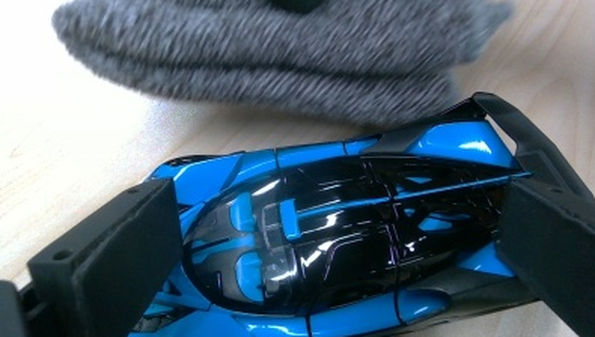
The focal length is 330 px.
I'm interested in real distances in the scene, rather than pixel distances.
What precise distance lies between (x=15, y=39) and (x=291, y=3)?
0.551 ft

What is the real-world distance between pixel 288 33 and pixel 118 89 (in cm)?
10.1

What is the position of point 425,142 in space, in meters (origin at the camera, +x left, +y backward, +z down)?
(-0.044, -0.111, -0.009)

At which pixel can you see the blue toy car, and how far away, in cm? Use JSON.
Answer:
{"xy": [341, 236], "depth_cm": 8.6}

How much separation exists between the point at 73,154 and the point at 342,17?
0.124 meters

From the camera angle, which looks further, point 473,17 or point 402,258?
point 473,17

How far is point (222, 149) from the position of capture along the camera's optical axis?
0.467ft

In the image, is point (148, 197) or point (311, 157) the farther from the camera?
point (311, 157)

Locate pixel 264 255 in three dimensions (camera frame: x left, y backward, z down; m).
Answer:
(0.009, -0.091, 0.024)

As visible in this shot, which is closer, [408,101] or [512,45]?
[408,101]

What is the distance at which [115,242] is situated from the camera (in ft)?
0.206

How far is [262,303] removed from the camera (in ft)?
0.286

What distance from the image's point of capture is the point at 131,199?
7.4 cm

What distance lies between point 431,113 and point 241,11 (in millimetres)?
76

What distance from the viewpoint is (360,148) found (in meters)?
0.112

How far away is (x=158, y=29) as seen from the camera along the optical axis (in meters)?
0.102

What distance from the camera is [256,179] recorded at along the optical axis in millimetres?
106

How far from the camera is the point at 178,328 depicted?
0.085m
